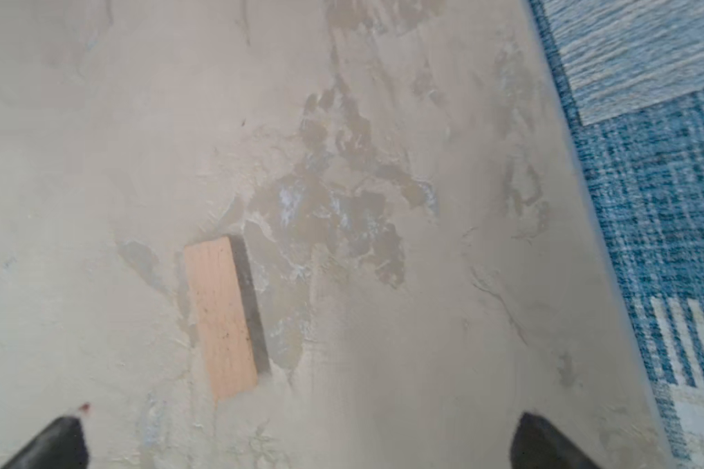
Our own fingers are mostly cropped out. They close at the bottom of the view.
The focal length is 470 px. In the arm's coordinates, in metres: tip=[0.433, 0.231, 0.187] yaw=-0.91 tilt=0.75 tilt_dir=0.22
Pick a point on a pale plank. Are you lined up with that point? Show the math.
Pale plank: pixel (221, 316)
Going straight down, the gripper lands at: (175, 347)
Gap right in the picture ≈ 0.021 m
Gap up in the picture ≈ 0.015 m
Picture right, in the arm's axes = (cos(yaw), sin(yaw)) = (cos(-0.91), sin(-0.91)) = (0.614, -0.790)
Picture up, in the arm's axes = (-sin(yaw), cos(yaw)) = (0.790, 0.614)
Move = gap right × picture right + gap up × picture up = 0.021 × (0.614, -0.790) + 0.015 × (0.790, 0.614) = (0.025, -0.007) m
Target = tip + move = (0.433, 0.231) + (0.025, -0.007) = (0.458, 0.224) m
Distance to move = √(0.025² + (-0.007)²) = 0.026 m
Lined up (within 0.02 m)? 0.026 ≥ 0.02, so no
